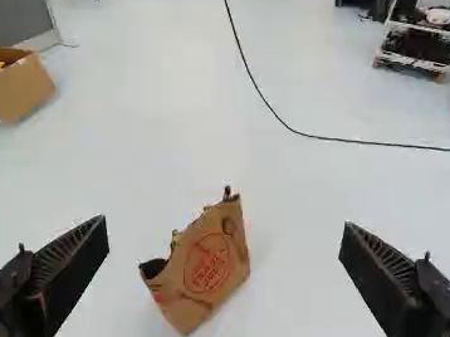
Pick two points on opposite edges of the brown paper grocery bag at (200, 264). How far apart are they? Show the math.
Real size ≈ 33.6 cm
Edges: (160, 305), (243, 222)
Size in the image = sqrt((243 - 160)^2 + (305 - 222)^2) = 117 px
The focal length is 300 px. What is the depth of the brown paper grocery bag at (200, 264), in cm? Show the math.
Distance = focal length * real size / size in the image = 300 * 33.6 / 117 = 86.2 cm
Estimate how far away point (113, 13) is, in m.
3.58
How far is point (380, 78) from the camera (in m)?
2.32
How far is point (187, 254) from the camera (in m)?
0.84
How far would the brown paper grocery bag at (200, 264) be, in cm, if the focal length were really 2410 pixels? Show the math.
Distance = focal length * real size / size in the image = 2410 * 33.6 / 117 = 692.1 cm
